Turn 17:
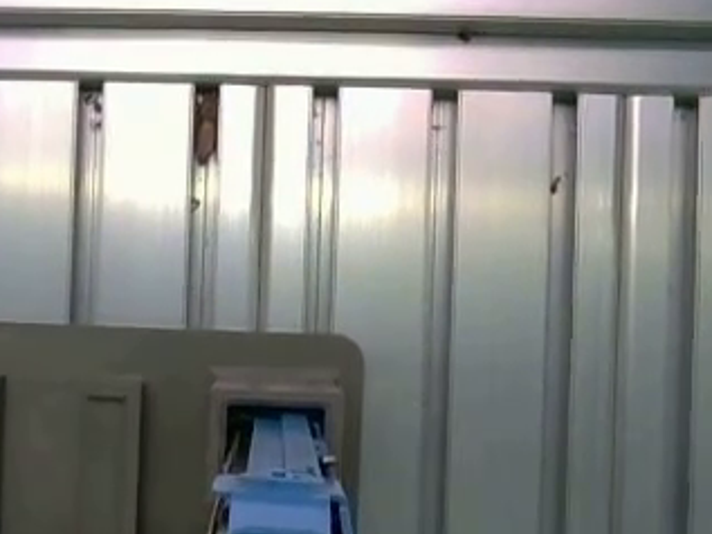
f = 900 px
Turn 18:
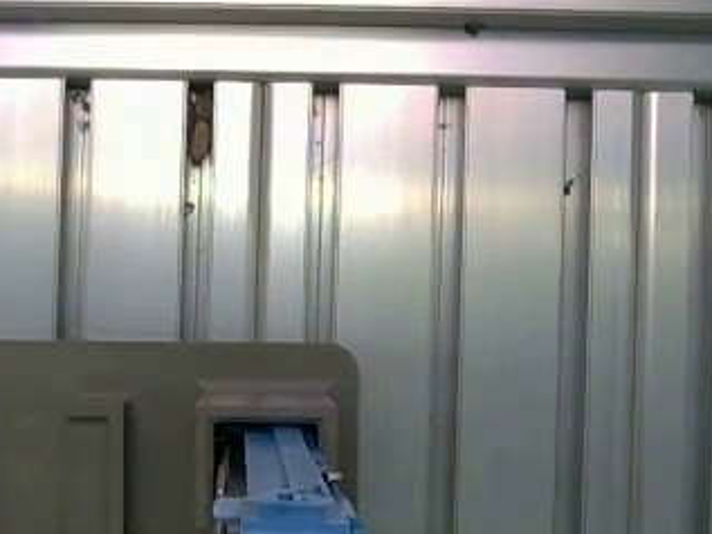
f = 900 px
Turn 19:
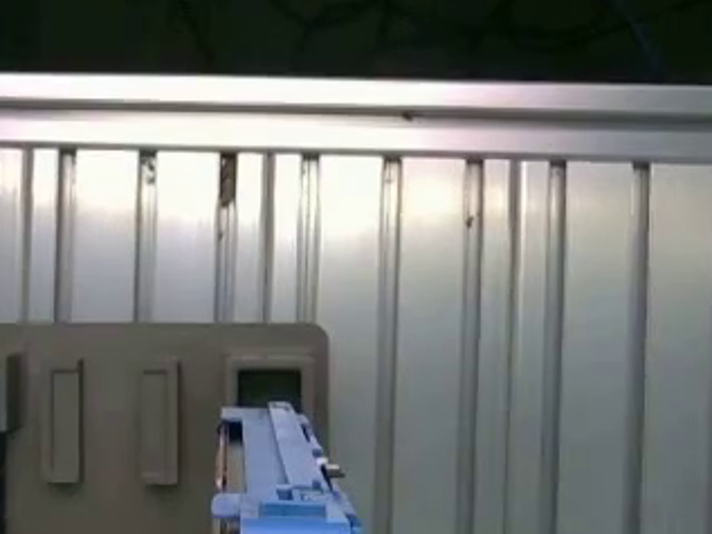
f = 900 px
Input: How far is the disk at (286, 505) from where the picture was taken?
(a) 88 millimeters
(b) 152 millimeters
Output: b
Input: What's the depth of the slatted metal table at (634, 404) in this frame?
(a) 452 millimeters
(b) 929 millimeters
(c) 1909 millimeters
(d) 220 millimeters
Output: a
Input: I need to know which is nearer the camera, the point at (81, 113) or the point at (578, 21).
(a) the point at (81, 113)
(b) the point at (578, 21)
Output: a
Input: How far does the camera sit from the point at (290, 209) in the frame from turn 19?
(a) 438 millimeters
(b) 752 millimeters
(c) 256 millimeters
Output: a
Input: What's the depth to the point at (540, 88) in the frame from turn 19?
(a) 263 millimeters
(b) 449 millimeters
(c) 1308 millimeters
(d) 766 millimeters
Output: b
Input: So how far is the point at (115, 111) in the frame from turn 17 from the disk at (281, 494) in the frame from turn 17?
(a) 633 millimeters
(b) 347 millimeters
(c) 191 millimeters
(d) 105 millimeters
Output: c
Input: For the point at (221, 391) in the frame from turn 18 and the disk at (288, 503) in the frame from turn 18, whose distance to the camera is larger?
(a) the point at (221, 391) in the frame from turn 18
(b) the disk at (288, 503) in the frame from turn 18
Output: a
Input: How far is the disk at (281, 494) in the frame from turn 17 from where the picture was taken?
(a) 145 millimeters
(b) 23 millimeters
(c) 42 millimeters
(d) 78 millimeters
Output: a
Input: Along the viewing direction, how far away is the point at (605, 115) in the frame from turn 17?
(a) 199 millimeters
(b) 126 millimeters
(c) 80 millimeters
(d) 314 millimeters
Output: d
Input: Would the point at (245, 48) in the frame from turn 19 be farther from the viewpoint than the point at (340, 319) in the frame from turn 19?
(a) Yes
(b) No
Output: a
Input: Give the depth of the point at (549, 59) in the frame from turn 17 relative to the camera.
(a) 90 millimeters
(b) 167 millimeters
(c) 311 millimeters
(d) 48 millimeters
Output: c
